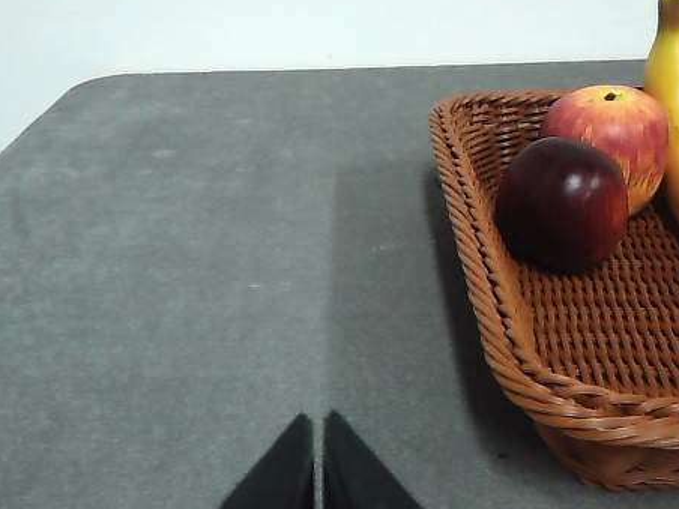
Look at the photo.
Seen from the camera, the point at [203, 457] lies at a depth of 27 cm.
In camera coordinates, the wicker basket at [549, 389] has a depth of 22 cm.
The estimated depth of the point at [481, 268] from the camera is 27 cm.
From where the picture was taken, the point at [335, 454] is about 10 cm away.
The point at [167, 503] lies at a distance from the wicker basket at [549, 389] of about 14 cm.
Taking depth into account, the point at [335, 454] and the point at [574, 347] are 23 cm apart.
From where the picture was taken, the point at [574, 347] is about 31 cm away.
